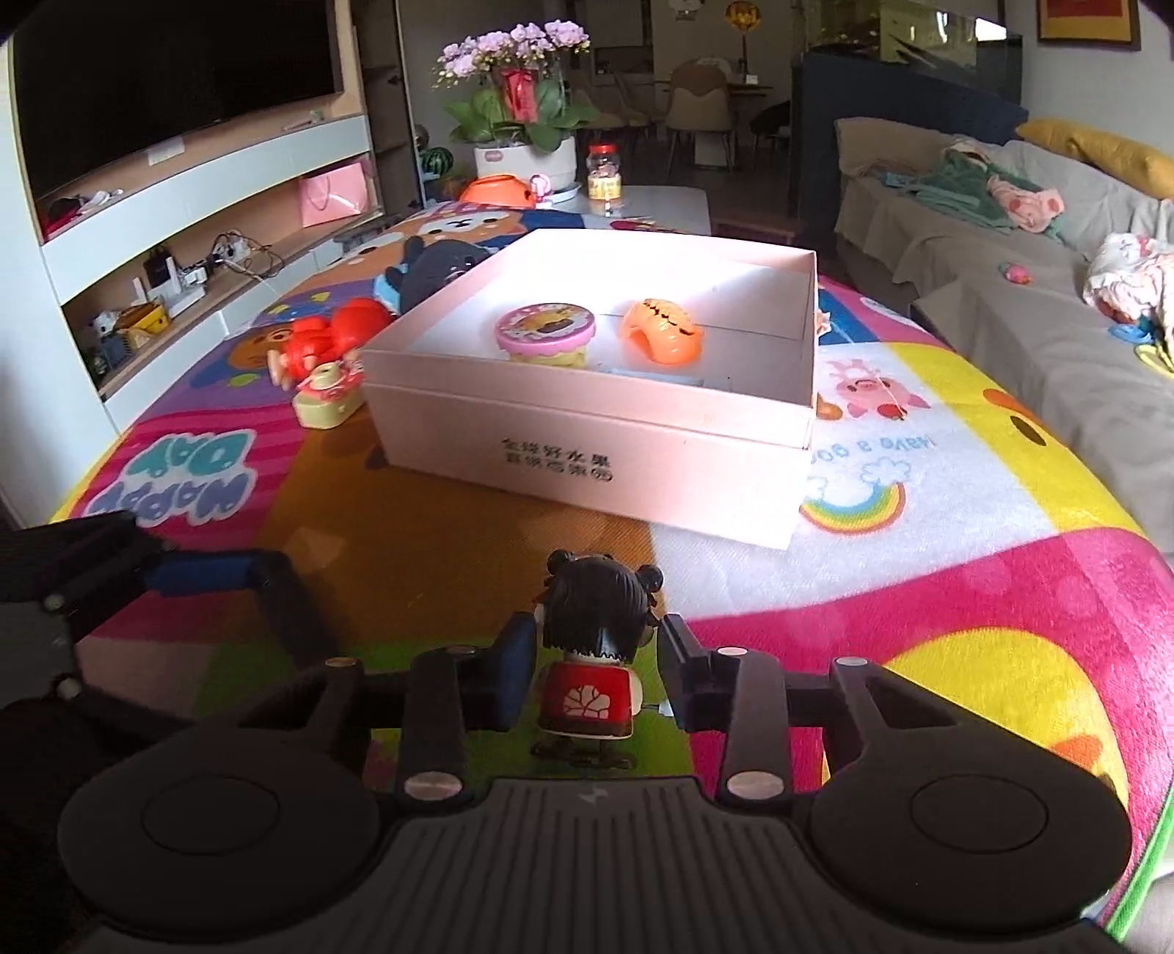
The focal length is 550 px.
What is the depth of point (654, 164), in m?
3.587
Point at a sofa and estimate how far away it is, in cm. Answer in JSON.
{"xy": [979, 271], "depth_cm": 76.6}
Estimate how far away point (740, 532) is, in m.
0.216
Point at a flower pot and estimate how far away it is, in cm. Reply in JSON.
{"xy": [525, 158], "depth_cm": 109.2}
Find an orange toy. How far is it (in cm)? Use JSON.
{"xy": [661, 331], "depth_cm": 31.8}
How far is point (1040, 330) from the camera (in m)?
0.583
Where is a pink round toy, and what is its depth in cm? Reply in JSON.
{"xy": [544, 331], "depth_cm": 27.7}
